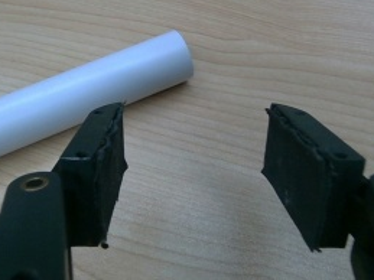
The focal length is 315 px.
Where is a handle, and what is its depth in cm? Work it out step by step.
Position in the image: (28, 110)
Edges: (13, 91), (33, 142)
Size in pixels = √((33 − 13)² + (142 − 91)²) = 55 px
Real size ≈ 2.5 cm
Distance from the camera = focal length × real size ÷ size in pixels = 315 × 2.5 ÷ 55 = 14.3 cm
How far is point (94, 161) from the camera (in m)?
0.070
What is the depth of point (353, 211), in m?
0.068
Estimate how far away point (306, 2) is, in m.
0.194
